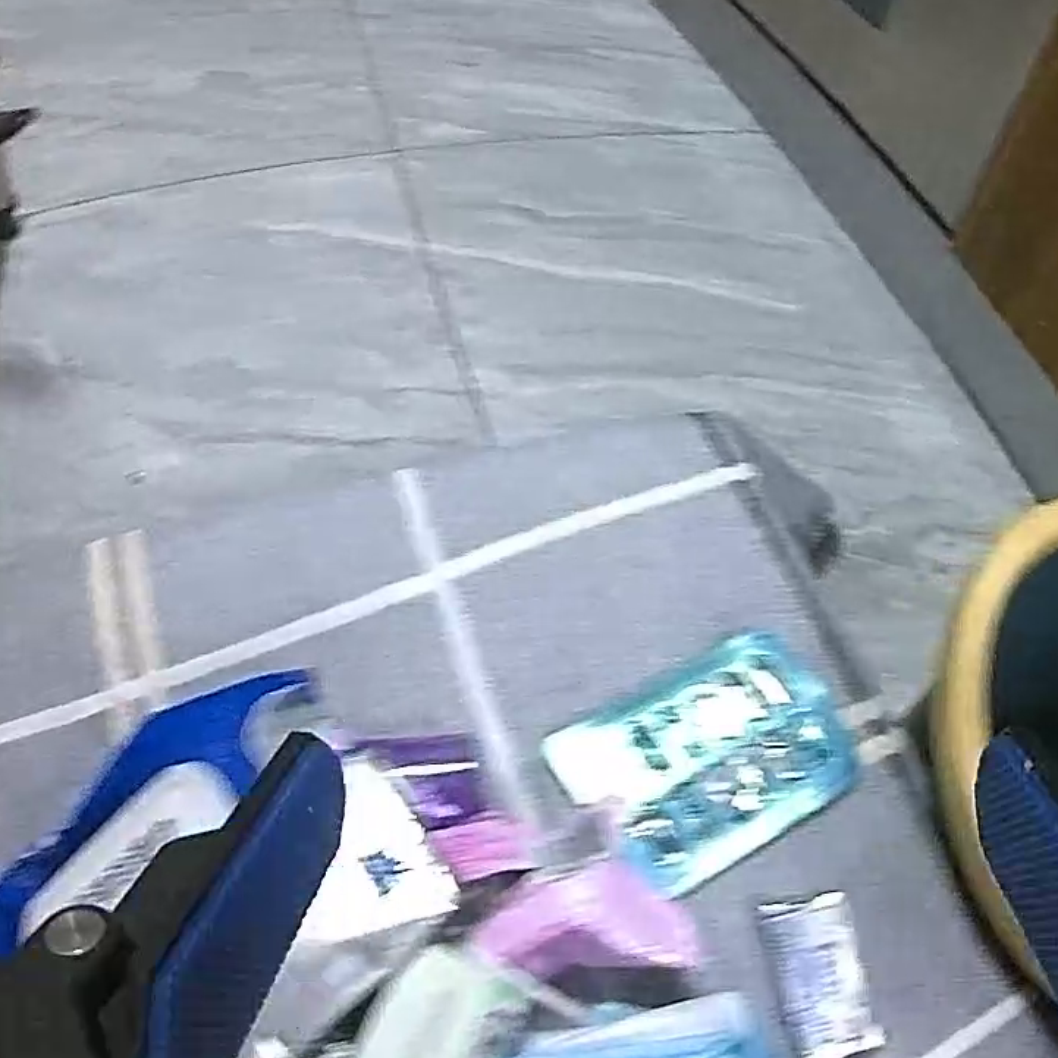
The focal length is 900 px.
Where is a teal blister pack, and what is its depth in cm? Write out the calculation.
Location: (702, 754)
Opposite edges: (660, 681), (762, 846)
Span in pixels = sqrt((762 - 660)^2 + (846 - 681)^2) = 194 px
Real span ≈ 6.9 cm
Depth = focal length * real span / span in pixels = 900 * 6.9 / 194 = 32.0 cm
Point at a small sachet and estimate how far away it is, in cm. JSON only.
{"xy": [819, 975], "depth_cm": 26.1}
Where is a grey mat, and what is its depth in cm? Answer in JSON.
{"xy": [614, 520], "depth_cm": 36.3}
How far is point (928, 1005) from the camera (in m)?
0.269
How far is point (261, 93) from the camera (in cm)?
89.0
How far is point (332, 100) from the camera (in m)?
0.901
